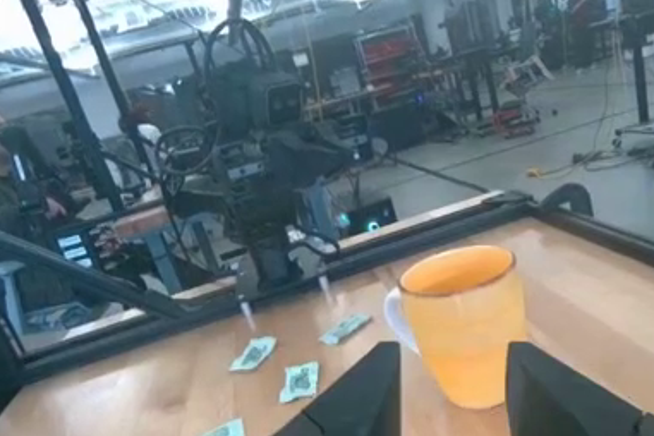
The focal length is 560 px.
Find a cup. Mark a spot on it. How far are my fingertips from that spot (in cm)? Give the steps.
Where the fingertips would meet: at (463, 376), depth ≈ 10.9 cm
Cup: at (464, 323), depth ≈ 37.5 cm
Ahead = object depth − fingertip depth = 37.5 − 10.9 = 26.6 cm
Right of the fingertips ≈ 2.6 cm
Down from the fingertips ≈ 1.0 cm
Distance = √(ahead² + right² + down²) = √(26.6² + 2.6² + 1.0²) = 26.7 cm
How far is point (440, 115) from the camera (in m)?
4.649
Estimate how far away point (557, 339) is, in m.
0.480
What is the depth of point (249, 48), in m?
0.587
